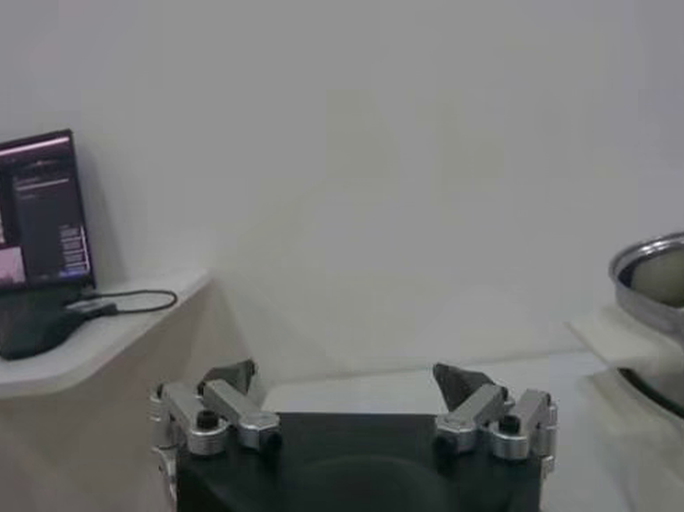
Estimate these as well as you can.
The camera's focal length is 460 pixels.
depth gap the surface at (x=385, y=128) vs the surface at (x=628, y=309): 307 millimeters
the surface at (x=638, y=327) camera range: 324 millimeters
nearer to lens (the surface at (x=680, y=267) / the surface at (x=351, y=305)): the surface at (x=680, y=267)
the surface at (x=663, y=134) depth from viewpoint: 610 millimeters
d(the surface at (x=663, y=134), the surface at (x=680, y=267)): 275 millimeters
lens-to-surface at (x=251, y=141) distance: 671 millimeters
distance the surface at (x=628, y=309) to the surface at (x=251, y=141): 521 millimeters
